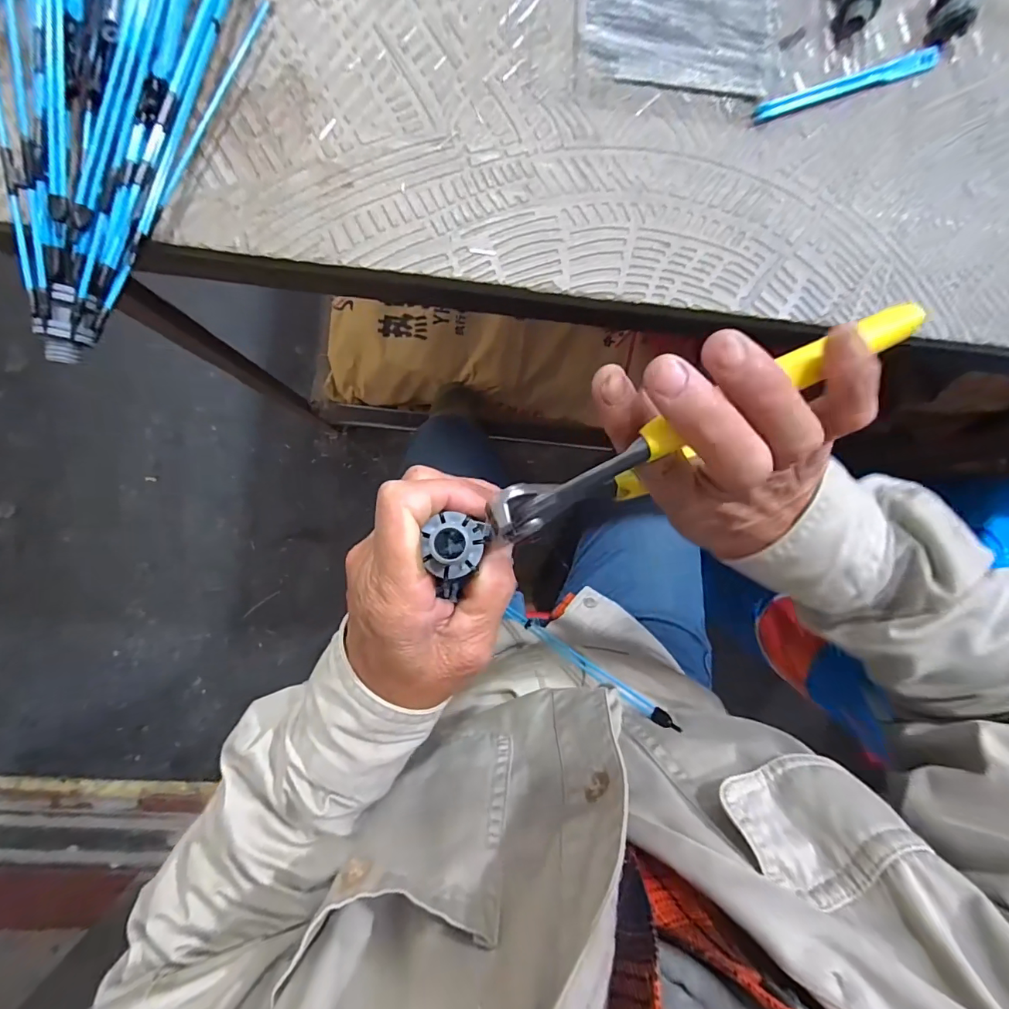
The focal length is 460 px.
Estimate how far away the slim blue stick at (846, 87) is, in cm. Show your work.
Opposite edges: (752, 118), (940, 54)
Physical size ≈ 13.2 cm
Apparent size = √((940 - 752)² + (118 - 54)²) = 199 px
Depth = focal length × physical size / apparent size = 460 × 13.2 / 199 = 30.5 cm
